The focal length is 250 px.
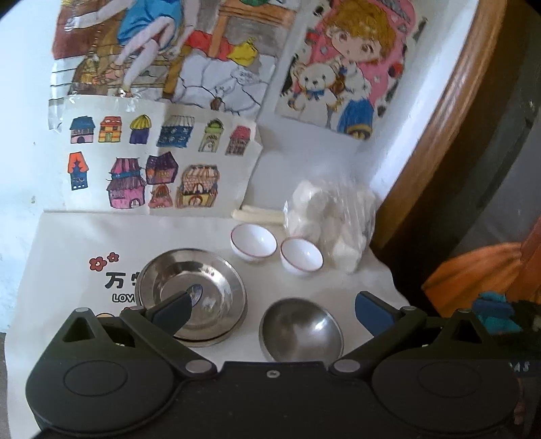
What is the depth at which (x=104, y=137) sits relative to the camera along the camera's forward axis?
1.076ft

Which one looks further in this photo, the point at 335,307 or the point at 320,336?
the point at 335,307

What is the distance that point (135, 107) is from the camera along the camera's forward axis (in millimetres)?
320

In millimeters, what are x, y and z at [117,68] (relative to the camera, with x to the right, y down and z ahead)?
(-232, -246, 262)

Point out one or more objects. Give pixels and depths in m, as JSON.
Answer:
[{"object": "desk", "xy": [338, 280], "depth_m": 0.507}]

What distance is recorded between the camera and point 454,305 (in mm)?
608

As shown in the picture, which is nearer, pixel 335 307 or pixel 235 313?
pixel 235 313

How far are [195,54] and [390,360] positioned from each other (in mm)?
416

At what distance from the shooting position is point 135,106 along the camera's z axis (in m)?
0.318

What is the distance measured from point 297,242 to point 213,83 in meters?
0.337

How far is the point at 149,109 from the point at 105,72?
10.3 centimetres

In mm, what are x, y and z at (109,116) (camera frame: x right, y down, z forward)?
(-261, -187, 308)

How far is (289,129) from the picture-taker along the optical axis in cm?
45.2

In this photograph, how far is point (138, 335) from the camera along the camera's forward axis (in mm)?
72

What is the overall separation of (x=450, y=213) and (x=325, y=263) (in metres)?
0.415

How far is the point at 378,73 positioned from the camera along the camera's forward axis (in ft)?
1.352

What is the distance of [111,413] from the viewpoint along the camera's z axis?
1.39 inches
